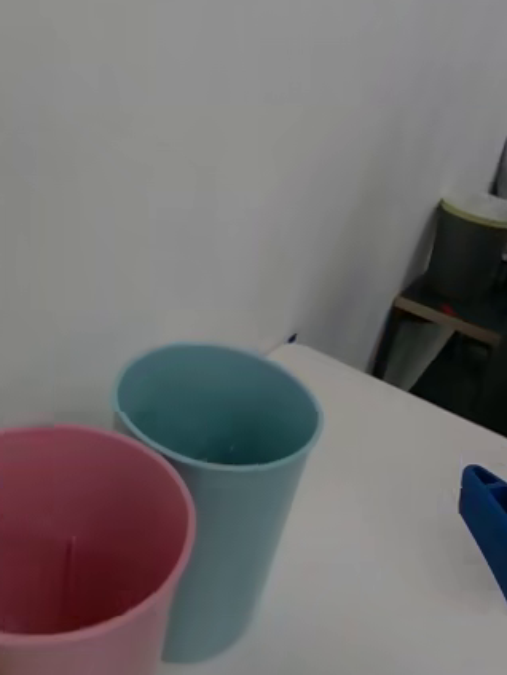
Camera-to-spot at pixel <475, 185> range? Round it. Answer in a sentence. The z-distance from the camera to the spot at pixel <475, 185> is 2.0 meters.
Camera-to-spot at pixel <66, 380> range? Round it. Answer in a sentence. The z-distance from the camera to the spot at pixel <66, 380> is 0.6 meters.
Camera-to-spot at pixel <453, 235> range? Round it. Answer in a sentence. The z-distance from the camera to the spot at pixel <453, 235> is 1.6 meters.
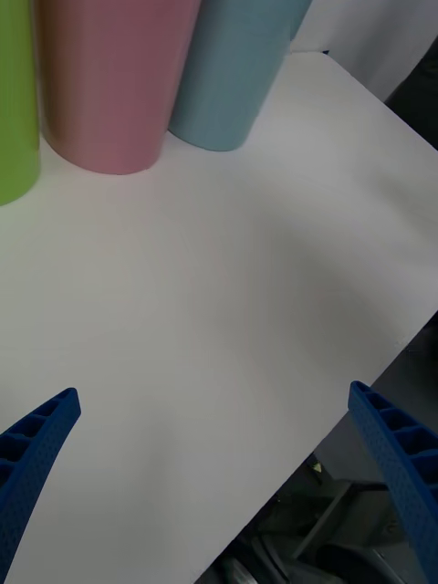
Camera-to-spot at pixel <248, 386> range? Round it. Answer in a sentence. The z-distance from the camera to the spot at pixel <248, 386> is 0.3 meters.
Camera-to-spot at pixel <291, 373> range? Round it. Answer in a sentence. The z-distance from the camera to the spot at pixel <291, 373> is 0.4 meters.
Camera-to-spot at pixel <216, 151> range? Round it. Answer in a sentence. The z-distance from the camera to the spot at pixel <216, 151> is 0.5 meters.
